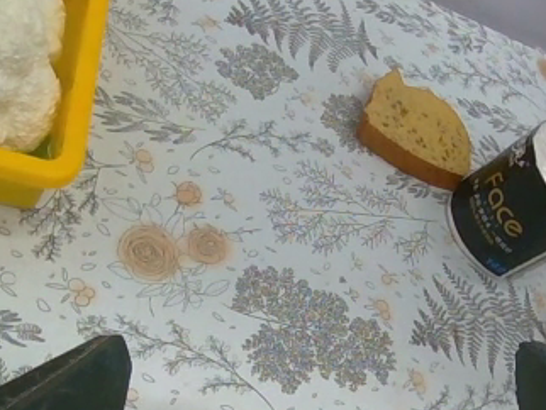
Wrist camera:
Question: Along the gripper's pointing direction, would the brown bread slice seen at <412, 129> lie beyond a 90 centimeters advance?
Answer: No.

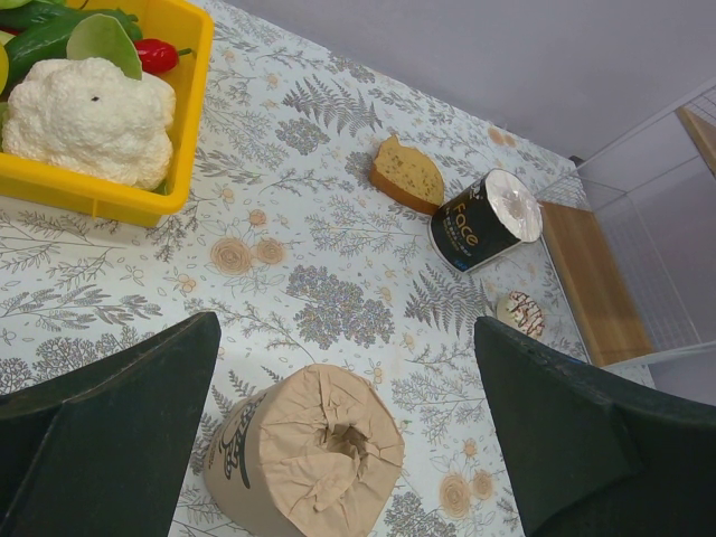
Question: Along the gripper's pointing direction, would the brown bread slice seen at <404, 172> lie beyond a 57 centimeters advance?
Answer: No.

